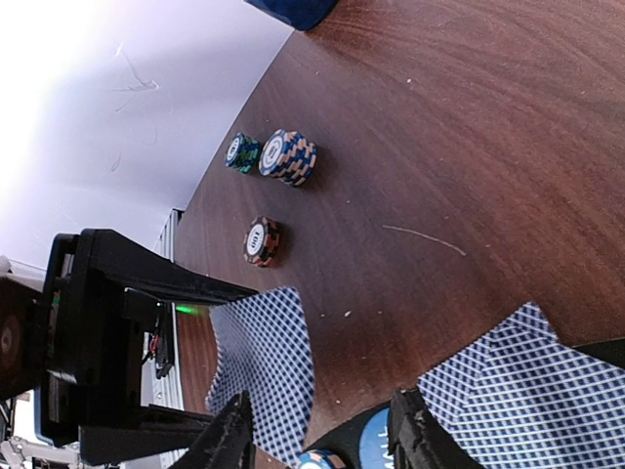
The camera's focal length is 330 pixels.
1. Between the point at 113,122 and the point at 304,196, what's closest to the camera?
The point at 304,196.
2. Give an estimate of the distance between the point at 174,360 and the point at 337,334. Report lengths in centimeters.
Around 31.9 cm, point to point.
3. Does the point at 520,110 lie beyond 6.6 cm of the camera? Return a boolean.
True
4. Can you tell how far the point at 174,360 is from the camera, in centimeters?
I'd estimate 40.2 cm.
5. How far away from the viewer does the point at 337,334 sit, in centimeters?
Depth: 18.8 cm.
